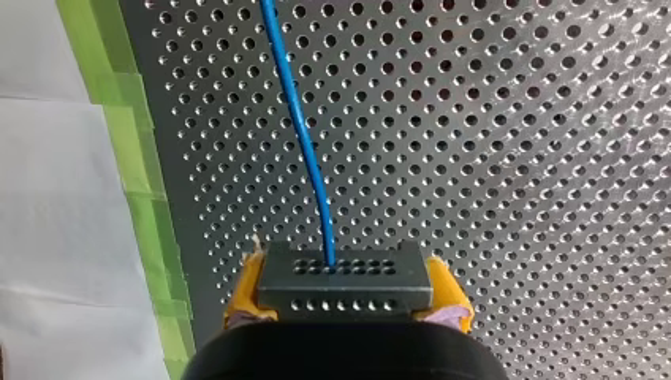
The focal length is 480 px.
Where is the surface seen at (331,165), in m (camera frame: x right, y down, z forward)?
(-0.005, -0.031, 0.388)

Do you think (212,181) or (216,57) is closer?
(216,57)

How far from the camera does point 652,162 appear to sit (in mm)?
346

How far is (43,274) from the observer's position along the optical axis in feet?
1.73

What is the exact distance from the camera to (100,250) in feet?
1.59

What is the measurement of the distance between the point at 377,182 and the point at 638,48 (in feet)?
0.66

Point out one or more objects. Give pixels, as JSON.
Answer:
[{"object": "blue cable", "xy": [303, 129]}, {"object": "black connector", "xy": [344, 281]}]

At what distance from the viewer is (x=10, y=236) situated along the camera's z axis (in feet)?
1.67

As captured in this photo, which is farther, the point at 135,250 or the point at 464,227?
the point at 135,250

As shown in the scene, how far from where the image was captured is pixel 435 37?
1.069 feet

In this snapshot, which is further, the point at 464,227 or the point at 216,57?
the point at 464,227

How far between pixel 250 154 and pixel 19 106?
206mm

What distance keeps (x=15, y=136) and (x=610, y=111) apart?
0.49 metres

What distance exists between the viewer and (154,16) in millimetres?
349

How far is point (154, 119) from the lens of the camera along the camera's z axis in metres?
0.39

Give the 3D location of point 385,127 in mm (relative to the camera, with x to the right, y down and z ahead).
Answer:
(37, -58, 364)

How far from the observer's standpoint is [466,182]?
37.7 cm

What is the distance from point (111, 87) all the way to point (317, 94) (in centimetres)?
16.8
